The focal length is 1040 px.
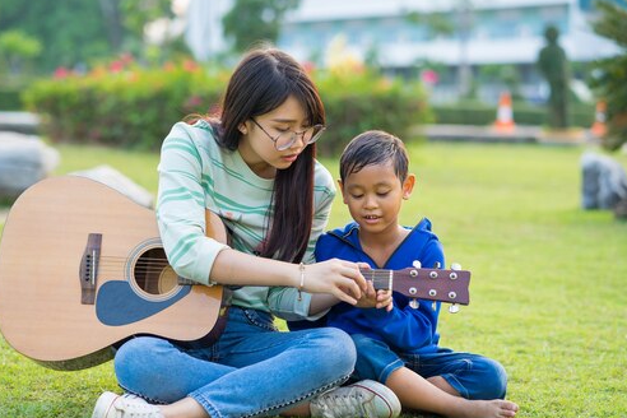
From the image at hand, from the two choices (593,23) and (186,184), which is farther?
(593,23)

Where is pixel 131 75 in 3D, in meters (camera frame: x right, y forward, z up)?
(-2.70, 15.36, 1.98)

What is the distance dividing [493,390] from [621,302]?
2.48 m

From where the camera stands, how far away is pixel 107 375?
13.1 feet

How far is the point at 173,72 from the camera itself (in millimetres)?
14642

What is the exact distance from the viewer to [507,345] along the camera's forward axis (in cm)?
468

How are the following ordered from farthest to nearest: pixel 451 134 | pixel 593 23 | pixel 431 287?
pixel 451 134
pixel 593 23
pixel 431 287

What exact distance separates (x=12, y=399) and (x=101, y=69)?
13.2 metres

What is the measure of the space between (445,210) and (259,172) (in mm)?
5979

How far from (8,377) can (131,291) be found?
2.44 ft

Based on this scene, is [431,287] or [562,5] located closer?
[431,287]

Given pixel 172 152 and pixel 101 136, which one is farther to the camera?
pixel 101 136

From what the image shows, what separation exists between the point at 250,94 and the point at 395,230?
0.69 meters

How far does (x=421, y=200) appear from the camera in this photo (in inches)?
404

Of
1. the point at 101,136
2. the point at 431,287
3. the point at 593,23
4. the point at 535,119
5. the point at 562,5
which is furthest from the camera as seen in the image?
the point at 562,5

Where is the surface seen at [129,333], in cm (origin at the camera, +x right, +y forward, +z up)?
(-61, 340, -41)

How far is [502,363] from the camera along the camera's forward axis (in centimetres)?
435

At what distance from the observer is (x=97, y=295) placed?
3.47 meters

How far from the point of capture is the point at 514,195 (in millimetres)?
11145

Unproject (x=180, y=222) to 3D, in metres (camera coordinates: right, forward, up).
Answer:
(-0.43, 3.35, -0.04)

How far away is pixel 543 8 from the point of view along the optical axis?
159ft

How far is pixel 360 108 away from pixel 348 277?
1089cm

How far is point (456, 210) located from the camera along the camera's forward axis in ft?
31.3
